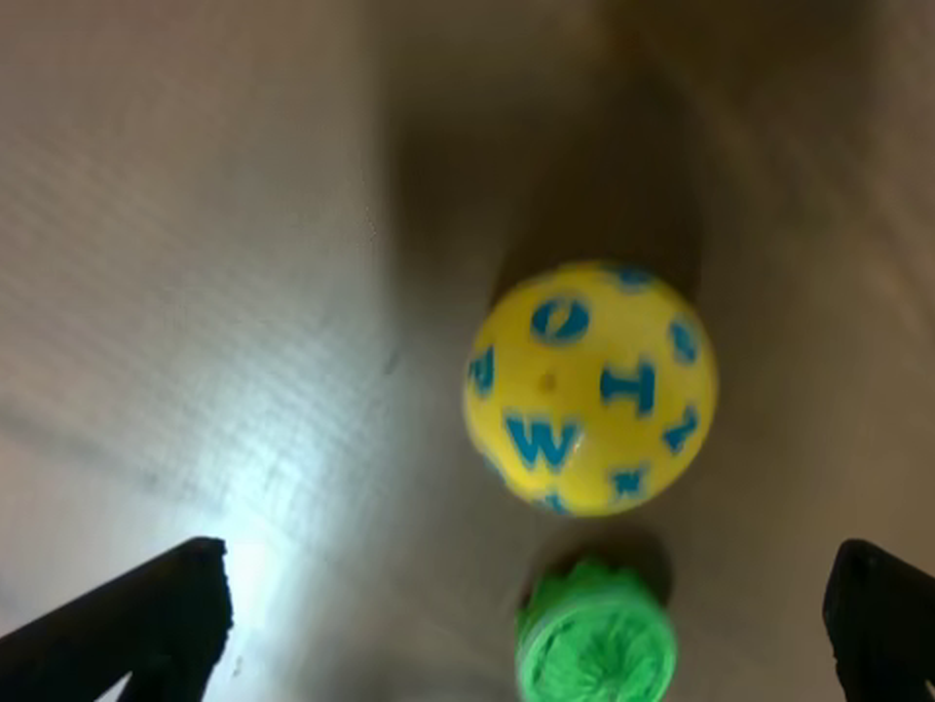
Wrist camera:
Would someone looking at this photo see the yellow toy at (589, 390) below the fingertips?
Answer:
No.
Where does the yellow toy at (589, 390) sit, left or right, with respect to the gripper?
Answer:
Pretty sure it's right.
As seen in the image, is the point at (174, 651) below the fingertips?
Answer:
Yes.
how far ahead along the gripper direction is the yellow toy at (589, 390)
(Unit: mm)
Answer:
The yellow toy at (589, 390) is 59 mm ahead.
